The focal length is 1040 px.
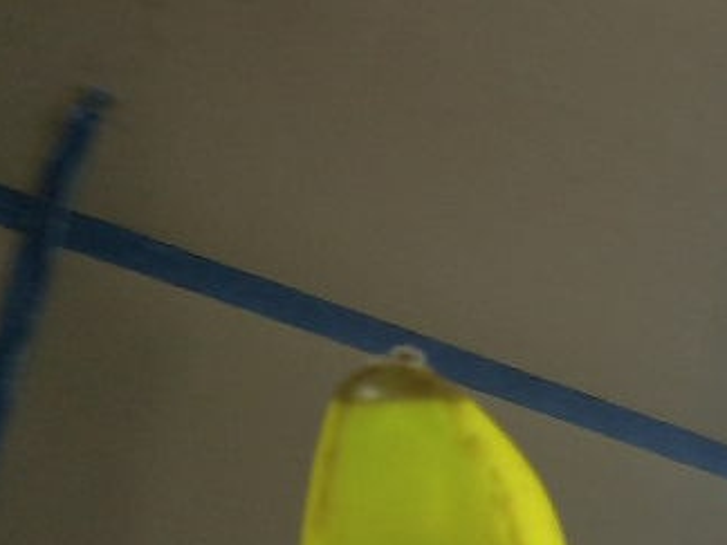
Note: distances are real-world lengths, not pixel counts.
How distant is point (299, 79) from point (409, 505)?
0.194 metres

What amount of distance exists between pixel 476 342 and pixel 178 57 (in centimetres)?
11.5

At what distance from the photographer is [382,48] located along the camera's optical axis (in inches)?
12.14

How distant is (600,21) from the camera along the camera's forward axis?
0.331m

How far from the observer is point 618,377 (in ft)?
1.035

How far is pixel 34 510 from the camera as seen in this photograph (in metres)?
0.264

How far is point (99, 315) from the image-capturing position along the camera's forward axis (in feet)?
0.904

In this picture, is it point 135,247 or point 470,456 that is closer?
point 470,456

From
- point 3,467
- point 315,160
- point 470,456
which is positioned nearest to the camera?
point 470,456

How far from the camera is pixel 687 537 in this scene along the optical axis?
31.5cm

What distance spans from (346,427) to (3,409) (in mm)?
154

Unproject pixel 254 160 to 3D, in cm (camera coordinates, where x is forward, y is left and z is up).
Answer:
(29.3, 3.0, 3.1)

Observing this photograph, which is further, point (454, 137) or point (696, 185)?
point (696, 185)

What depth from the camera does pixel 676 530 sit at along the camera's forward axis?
31.4 centimetres

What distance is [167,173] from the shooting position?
0.286 metres

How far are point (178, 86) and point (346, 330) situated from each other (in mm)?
81

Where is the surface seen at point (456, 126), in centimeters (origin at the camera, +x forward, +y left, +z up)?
(31.2, -2.8, 4.3)

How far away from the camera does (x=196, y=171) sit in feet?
0.945

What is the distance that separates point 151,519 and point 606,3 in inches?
8.20

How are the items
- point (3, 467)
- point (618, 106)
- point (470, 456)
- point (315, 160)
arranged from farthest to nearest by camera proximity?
point (618, 106)
point (315, 160)
point (3, 467)
point (470, 456)

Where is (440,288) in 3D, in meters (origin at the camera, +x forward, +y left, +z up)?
(0.303, -0.023, -0.005)

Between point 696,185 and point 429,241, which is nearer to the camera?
point 429,241

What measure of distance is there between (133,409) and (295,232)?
0.065m
